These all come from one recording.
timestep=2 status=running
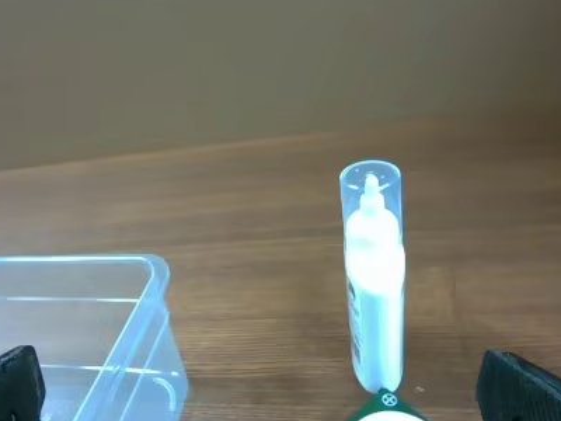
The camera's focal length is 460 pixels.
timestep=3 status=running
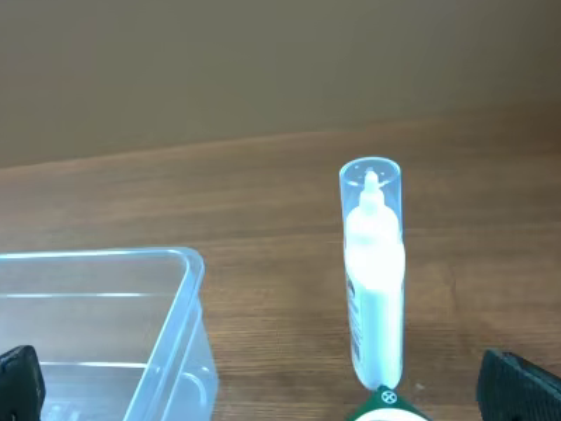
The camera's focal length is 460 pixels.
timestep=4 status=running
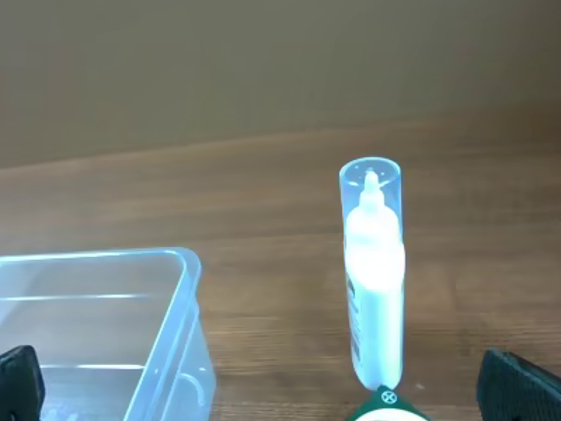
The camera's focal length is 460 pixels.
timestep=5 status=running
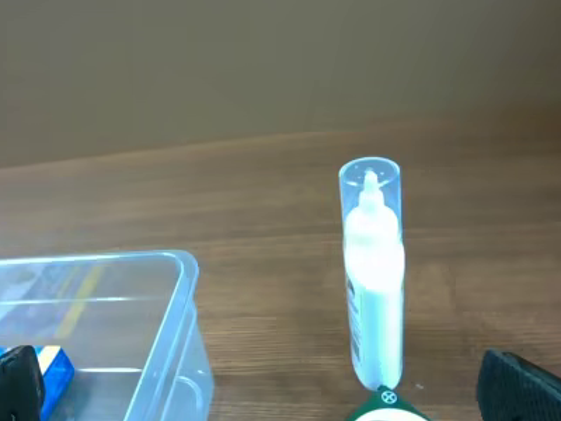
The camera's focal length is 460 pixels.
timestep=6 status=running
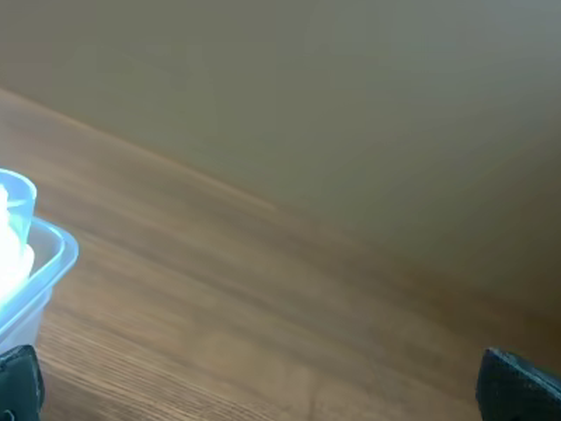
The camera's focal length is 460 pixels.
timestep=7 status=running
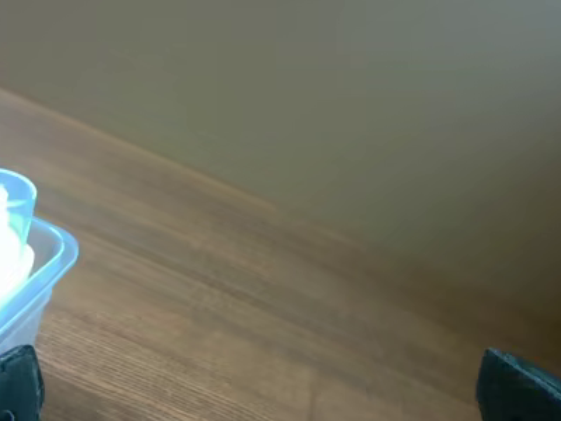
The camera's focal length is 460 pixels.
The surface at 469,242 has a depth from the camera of 0.620 meters.
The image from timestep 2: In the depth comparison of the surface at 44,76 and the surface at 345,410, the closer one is the surface at 345,410.
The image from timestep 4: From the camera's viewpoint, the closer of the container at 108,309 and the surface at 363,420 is the surface at 363,420.
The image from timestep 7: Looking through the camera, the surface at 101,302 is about 0.352 meters away.
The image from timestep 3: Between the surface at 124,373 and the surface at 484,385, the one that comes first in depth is the surface at 484,385.
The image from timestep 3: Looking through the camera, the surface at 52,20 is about 0.544 meters away.
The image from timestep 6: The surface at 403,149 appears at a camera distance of 0.579 meters.
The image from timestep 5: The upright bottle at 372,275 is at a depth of 0.218 meters.
